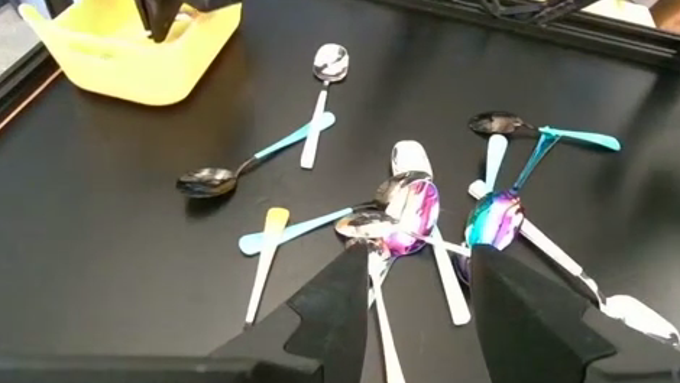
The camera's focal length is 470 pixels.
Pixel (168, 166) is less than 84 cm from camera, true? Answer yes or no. yes
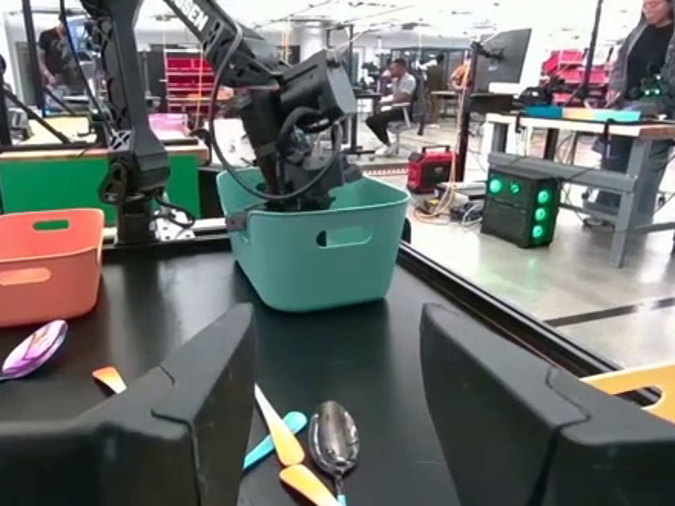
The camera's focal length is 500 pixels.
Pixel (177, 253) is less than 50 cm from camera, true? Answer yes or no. no
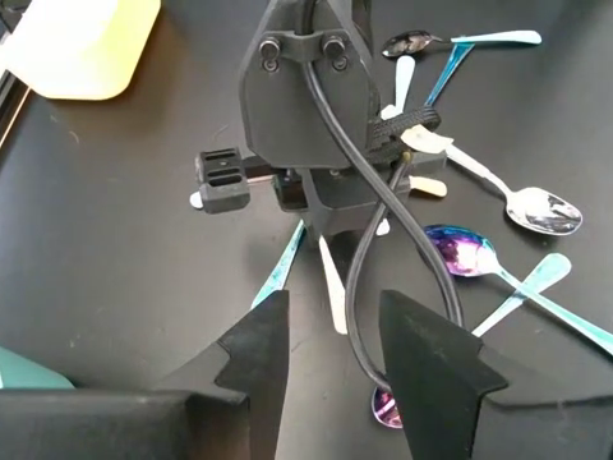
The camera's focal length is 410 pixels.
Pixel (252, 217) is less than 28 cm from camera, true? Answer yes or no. no
